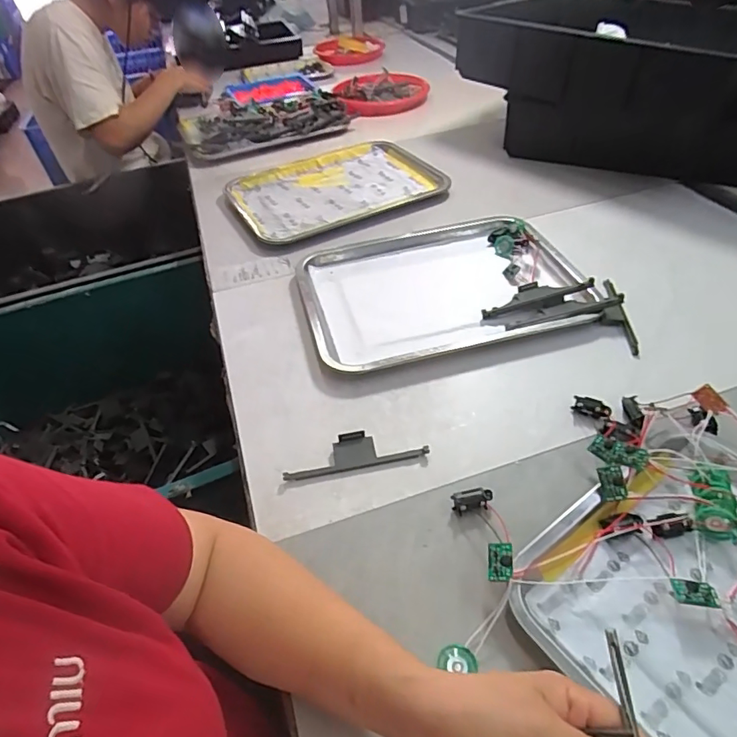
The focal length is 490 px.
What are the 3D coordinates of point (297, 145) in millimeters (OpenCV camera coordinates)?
(-151, -476, 1054)

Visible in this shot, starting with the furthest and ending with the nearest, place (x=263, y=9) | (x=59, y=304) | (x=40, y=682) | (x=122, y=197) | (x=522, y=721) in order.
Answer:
(x=263, y=9) > (x=122, y=197) > (x=59, y=304) > (x=522, y=721) > (x=40, y=682)

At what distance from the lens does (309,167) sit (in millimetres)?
950

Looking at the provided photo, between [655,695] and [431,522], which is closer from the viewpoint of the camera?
[655,695]

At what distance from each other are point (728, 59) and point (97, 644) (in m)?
0.94

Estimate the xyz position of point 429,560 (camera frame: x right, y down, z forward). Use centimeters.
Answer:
(5.0, 15.8, 40.6)

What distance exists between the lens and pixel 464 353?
56.8 centimetres

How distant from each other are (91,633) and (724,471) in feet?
1.54

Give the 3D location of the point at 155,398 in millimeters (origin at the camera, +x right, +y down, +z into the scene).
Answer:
(-374, 53, 867)

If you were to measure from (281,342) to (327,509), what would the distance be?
23.8 centimetres

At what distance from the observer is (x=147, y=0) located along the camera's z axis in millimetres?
1186

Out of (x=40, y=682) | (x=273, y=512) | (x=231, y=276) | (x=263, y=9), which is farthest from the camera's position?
(x=263, y=9)

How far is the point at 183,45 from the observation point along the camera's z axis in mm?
1322

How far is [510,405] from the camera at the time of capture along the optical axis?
51.6 cm

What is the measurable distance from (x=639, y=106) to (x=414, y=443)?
0.70 metres

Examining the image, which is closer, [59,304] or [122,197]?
[59,304]

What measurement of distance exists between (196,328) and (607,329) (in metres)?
0.70

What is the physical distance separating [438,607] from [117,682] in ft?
0.74

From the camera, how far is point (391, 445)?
18.93 inches

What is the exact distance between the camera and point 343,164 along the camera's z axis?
0.96 meters

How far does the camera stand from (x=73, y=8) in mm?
1082

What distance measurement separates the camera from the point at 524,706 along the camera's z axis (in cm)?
25.7
